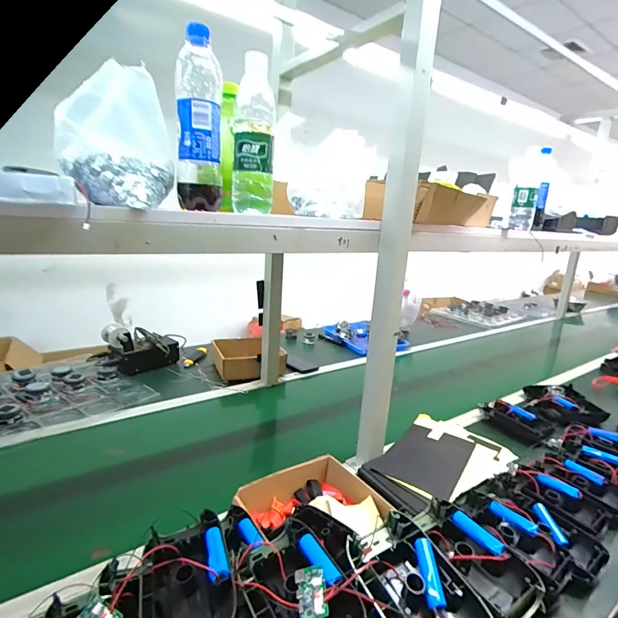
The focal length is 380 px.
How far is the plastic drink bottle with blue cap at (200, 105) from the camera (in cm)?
54.3
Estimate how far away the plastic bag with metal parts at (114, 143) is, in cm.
50.5
